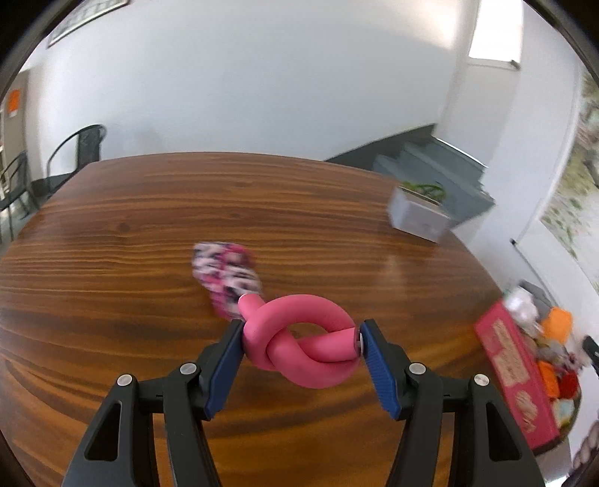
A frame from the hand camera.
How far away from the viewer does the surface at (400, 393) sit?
roughly 6 centimeters
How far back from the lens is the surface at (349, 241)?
roughly 33 centimeters
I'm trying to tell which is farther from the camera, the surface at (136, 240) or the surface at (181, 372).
the surface at (136, 240)
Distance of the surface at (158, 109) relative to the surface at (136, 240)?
roughly 172 centimeters
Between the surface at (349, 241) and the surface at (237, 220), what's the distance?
roughly 16 centimeters
